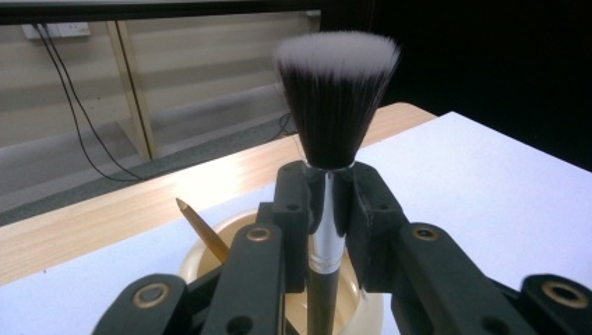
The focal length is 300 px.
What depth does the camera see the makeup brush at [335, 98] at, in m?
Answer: 0.075 meters
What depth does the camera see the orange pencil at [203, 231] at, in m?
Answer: 0.135 meters
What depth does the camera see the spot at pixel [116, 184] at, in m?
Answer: 1.293 meters
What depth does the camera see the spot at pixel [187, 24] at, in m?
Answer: 1.229 meters
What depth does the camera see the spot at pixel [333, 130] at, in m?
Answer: 0.080 meters
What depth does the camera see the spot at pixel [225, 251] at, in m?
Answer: 0.143 meters
